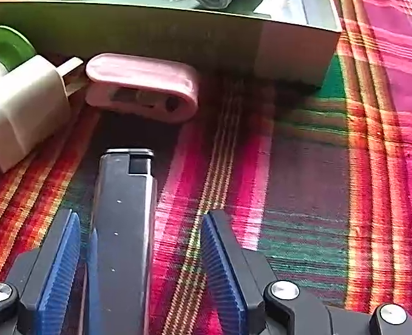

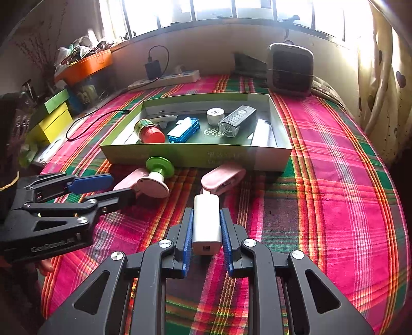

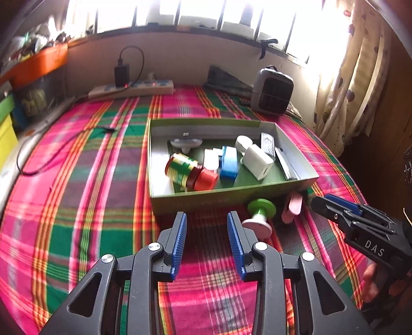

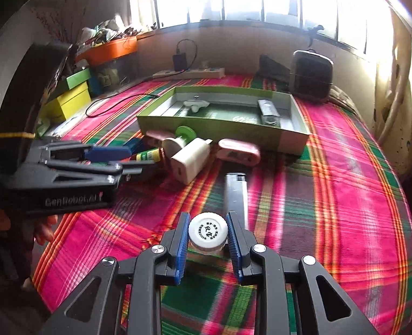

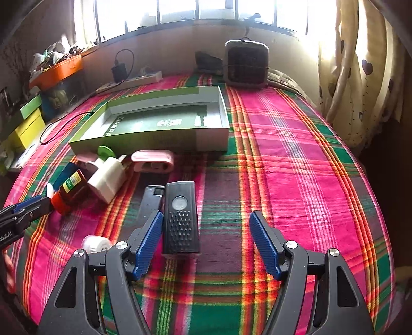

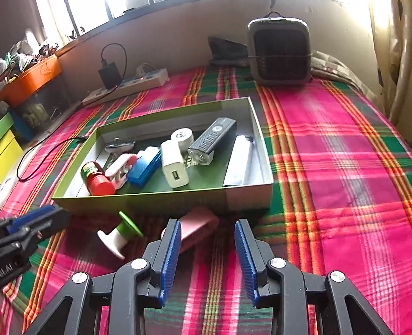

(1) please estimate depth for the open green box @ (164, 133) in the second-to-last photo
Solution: roughly 17.3 centimeters
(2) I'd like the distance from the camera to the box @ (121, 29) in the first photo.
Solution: roughly 16.1 centimeters
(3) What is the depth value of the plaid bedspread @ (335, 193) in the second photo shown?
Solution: roughly 13.5 centimeters
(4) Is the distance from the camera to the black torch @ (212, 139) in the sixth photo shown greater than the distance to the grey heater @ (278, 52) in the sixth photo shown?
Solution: no
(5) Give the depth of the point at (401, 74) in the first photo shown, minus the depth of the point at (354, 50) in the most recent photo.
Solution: -19.3 centimeters
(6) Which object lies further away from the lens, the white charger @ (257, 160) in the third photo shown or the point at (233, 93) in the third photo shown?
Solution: the point at (233, 93) in the third photo shown
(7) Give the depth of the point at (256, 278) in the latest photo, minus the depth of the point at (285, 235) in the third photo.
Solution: -9.6 centimeters
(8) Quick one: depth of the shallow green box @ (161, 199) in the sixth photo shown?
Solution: roughly 16.7 centimeters
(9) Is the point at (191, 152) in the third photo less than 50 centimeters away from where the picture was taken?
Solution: yes
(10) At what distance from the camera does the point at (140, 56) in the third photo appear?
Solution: roughly 37.0 centimeters
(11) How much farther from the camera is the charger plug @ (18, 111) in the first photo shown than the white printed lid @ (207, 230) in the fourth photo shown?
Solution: 2.1 centimeters
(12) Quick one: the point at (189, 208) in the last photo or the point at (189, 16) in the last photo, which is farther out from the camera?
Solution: the point at (189, 16) in the last photo
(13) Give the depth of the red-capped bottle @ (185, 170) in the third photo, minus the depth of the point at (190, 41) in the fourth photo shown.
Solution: -33.9 centimeters
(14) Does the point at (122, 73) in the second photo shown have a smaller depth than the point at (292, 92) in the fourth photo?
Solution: no
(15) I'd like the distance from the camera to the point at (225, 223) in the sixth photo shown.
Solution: roughly 17.1 centimeters
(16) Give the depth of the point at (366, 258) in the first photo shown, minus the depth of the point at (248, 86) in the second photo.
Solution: -23.5 centimeters
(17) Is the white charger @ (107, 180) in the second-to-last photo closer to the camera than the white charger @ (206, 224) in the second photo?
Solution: no
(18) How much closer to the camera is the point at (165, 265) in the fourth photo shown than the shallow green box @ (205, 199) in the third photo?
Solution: 8.6 centimeters
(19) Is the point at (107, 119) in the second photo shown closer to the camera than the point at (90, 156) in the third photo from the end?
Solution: no
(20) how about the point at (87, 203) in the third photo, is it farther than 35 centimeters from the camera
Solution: no
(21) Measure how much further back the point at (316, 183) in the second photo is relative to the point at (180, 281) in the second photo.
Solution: roughly 4.4 centimeters
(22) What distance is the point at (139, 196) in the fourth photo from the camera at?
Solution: roughly 16.6 centimeters
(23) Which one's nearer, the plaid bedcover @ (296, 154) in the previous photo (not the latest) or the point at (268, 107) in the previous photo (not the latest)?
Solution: the plaid bedcover @ (296, 154) in the previous photo (not the latest)
